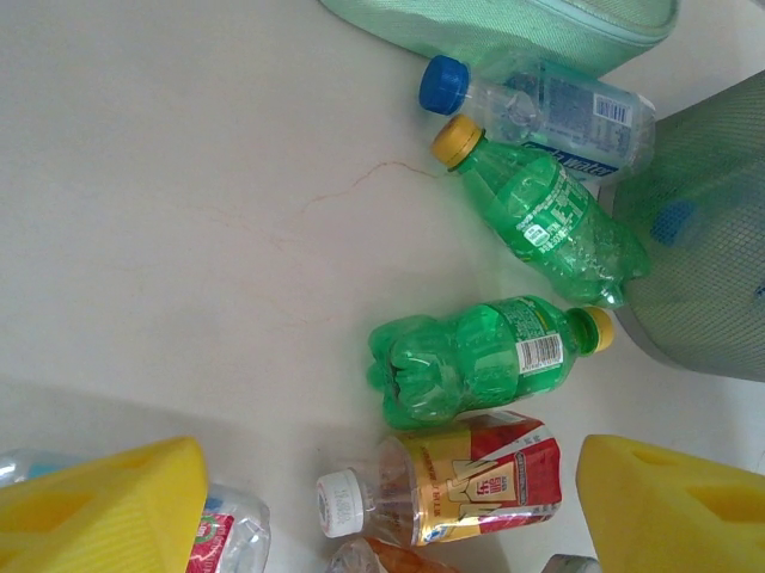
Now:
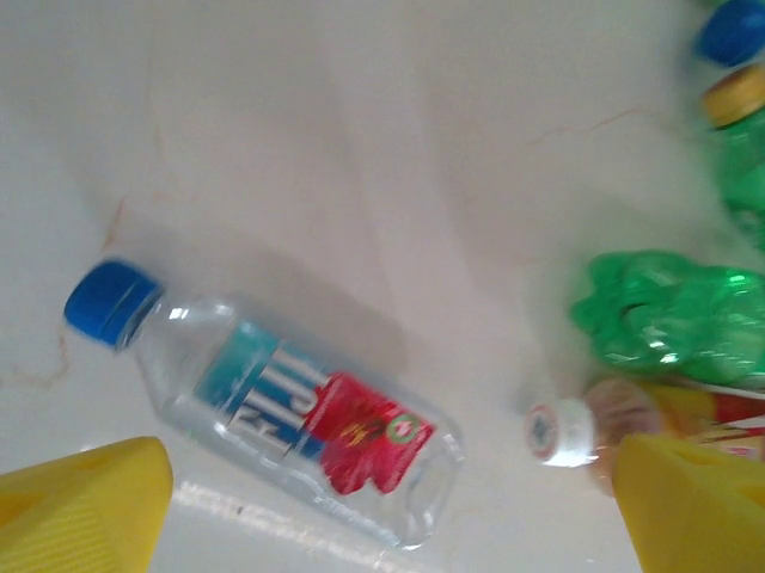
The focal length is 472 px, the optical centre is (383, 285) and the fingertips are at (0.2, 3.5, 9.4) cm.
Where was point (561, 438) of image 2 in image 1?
[333, 515]
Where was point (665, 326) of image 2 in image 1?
[423, 386]
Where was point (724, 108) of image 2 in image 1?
[446, 154]
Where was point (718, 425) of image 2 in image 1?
[473, 463]
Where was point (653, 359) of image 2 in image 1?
[418, 417]
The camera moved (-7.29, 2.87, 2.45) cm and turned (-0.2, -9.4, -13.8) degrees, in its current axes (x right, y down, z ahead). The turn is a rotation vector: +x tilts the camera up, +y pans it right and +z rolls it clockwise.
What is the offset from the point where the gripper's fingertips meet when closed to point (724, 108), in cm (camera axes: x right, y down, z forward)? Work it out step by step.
Same point in image 1: (446, 154)
Lens distortion: small
With the camera's turn undone = (446, 154) rotated by (0.2, 9.4, 13.8) degrees = (558, 176)
Parallax in x = 558 - 724 = -166 px
Pixels from centre = 558 - 383 = 175 px
Depth = (focal length * move right - pixels from centre * move ahead) / parallax = (472 * (-7.29) - 175 * 2.45) / (-166) = (-3440.88 - 428.75) / (-166) = -3869.63 / (-166) = 23.3 cm
Right of the camera ≈ 17.1 cm
Down from the camera ≈ -8.9 cm
From the fingertips = (right, down, depth) - fingertips = (17.1, -8.9, 23.3) - (0.2, 3.5, 9.4) = (16.9, -12.4, 13.9) cm
Between the fingers? no
